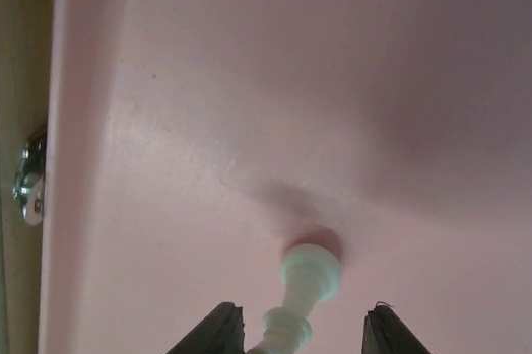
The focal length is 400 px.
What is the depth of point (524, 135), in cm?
10.4
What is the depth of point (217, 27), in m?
0.093
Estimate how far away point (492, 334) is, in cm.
14.3
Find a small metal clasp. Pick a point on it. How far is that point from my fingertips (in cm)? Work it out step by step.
Where the fingertips would meet: at (307, 326), depth ≈ 9.5 cm
Small metal clasp: at (30, 171), depth ≈ 10.2 cm
Ahead = object depth - fingertip depth = 10.2 - 9.5 = 0.7 cm
Right of the fingertips ≈ -7.1 cm
Down from the fingertips ≈ -3.7 cm
Total distance = √(ahead² + right² + down²) = √(0.7² + (-7.1)² + (-3.7)²) = 8.0 cm
